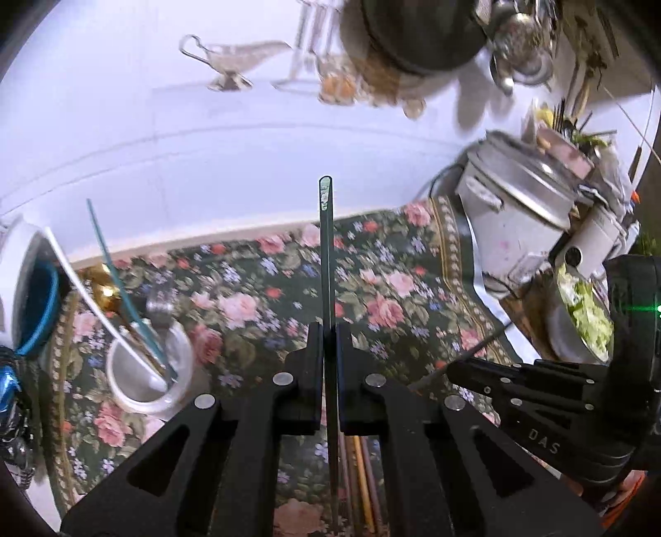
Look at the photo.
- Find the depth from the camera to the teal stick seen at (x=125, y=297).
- Approximately 17.3 centimeters.
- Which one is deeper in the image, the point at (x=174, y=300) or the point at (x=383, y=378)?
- The farther one is the point at (x=174, y=300).
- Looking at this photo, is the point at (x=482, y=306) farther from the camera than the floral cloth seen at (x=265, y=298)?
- yes
